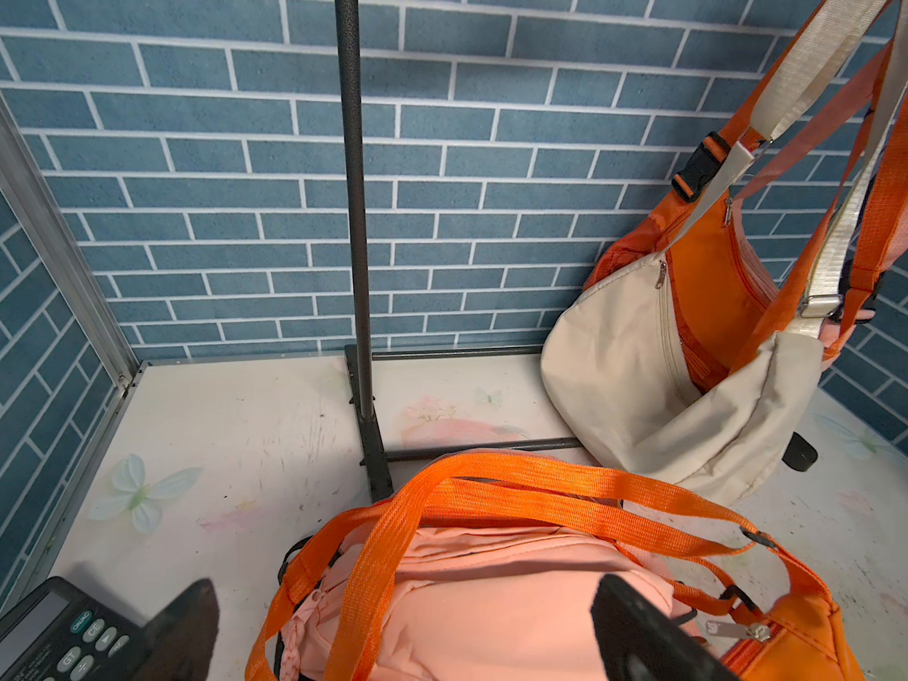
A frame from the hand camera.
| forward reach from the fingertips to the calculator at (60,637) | 0.128 metres |
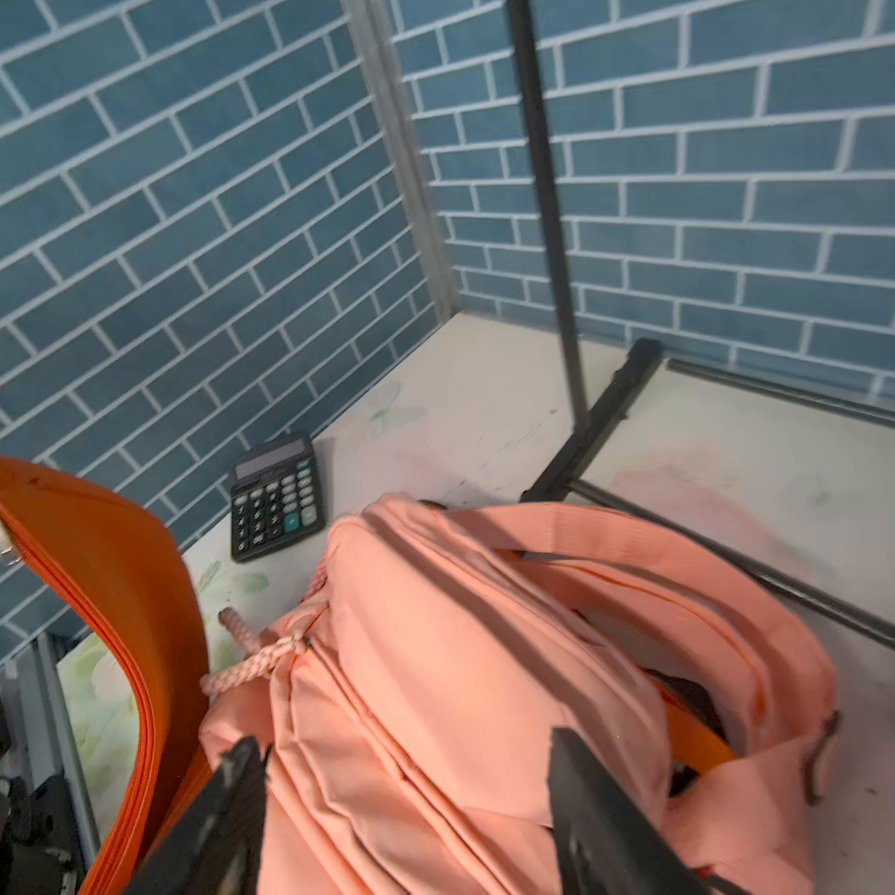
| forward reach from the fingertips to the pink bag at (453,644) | 0.140 metres |
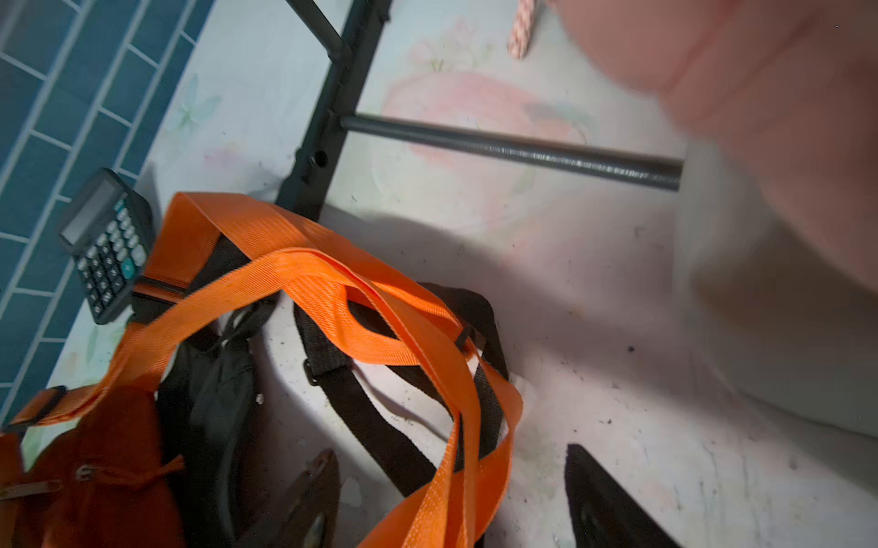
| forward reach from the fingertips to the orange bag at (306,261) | 0.121 metres |
